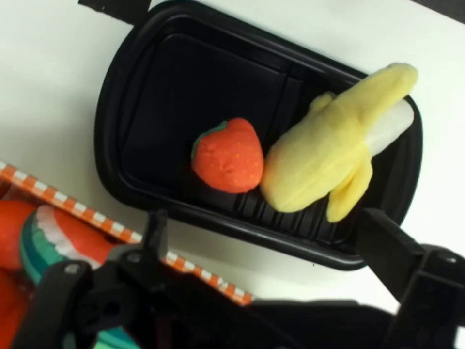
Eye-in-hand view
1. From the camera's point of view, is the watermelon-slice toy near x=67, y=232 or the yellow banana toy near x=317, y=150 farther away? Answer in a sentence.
Between the yellow banana toy near x=317, y=150 and the watermelon-slice toy near x=67, y=232, the greater distance from the camera belongs to the yellow banana toy.
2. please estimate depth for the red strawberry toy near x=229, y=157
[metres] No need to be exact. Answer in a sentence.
In camera coordinates, the red strawberry toy near x=229, y=157 has a depth of 0.24 m.
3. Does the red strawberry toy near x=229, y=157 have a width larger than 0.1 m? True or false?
False
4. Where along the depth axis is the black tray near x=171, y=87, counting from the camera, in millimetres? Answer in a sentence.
The distance from the camera to the black tray near x=171, y=87 is 277 mm.
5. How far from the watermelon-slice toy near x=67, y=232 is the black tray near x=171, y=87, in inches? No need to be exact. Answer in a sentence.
As the crow flies, the black tray near x=171, y=87 to the watermelon-slice toy near x=67, y=232 is 6 in.
